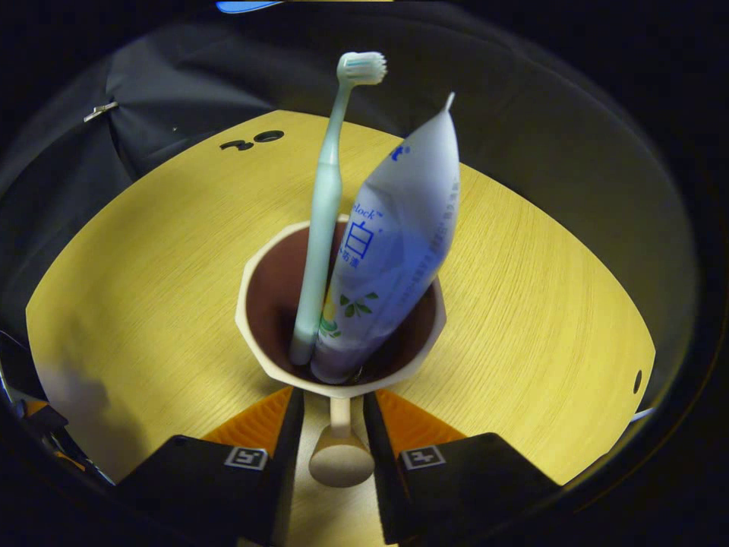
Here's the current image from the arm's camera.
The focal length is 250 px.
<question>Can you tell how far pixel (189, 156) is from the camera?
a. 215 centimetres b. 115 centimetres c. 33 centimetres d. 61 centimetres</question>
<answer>c. 33 centimetres</answer>
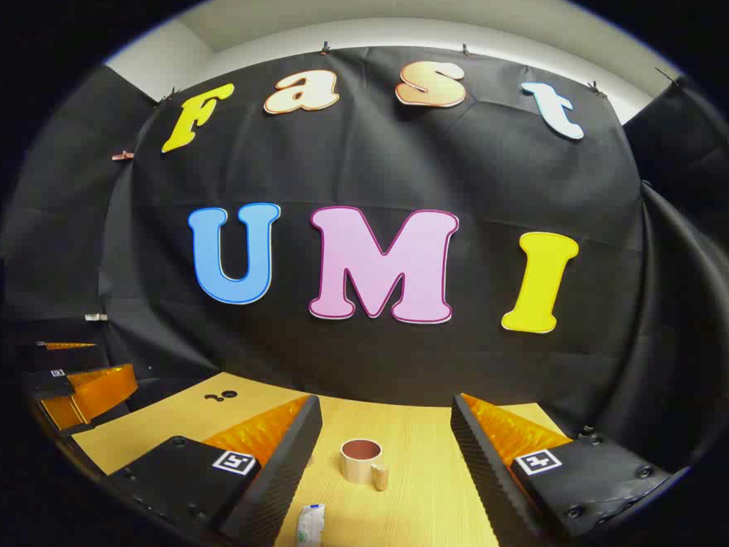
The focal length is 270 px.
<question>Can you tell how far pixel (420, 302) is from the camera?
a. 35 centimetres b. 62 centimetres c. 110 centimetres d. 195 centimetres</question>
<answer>b. 62 centimetres</answer>
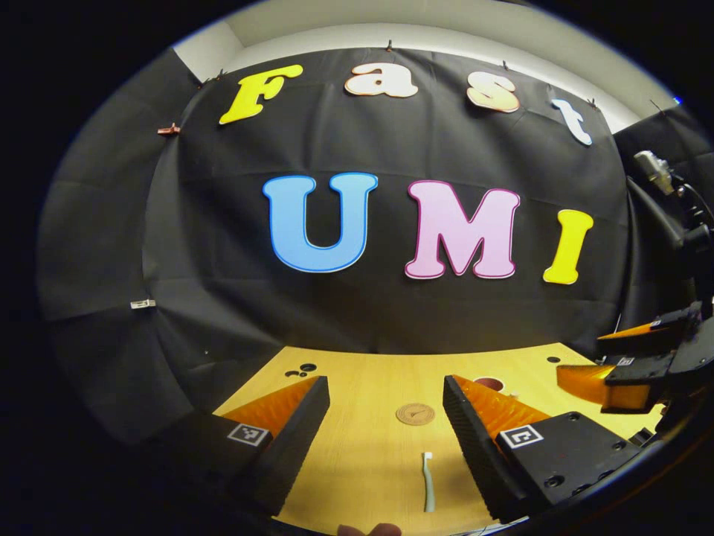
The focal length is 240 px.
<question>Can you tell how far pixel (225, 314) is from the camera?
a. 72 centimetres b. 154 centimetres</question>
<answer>a. 72 centimetres</answer>
